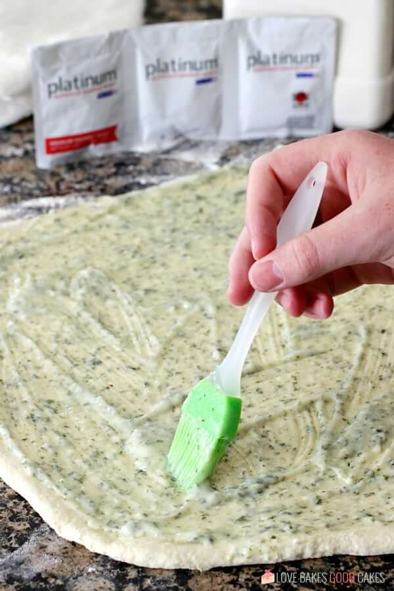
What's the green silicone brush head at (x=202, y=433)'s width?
~26mm
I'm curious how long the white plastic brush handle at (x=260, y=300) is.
~120mm
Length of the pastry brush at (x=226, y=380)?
~170mm
